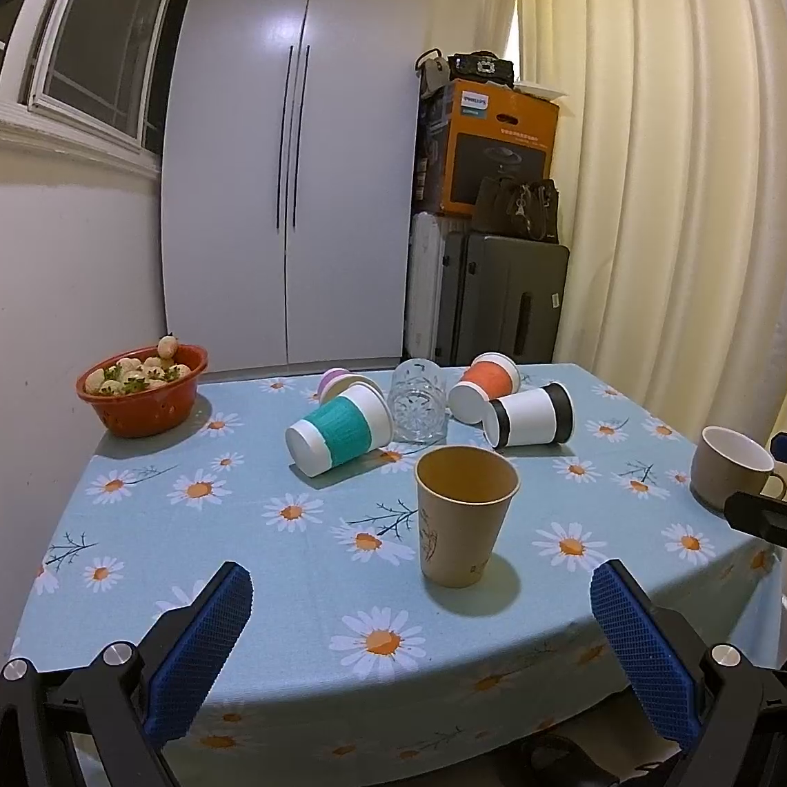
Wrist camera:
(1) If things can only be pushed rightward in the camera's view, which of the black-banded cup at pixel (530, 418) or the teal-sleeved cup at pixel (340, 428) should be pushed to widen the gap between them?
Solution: The black-banded cup
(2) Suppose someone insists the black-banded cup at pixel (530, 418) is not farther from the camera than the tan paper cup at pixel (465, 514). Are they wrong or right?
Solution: Wrong
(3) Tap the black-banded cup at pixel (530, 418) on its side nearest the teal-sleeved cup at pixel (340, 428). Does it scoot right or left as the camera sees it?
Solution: Right
